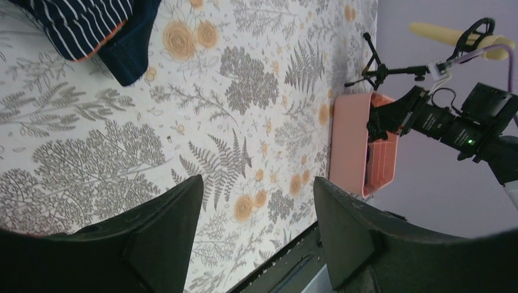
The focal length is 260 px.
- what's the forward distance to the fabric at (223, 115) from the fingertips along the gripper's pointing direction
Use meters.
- around 0.171 m
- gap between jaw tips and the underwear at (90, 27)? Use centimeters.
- around 14.9 cm
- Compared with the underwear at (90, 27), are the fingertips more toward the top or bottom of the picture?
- bottom
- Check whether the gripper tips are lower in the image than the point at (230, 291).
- no
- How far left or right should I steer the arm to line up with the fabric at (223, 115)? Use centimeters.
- left 4.5 cm
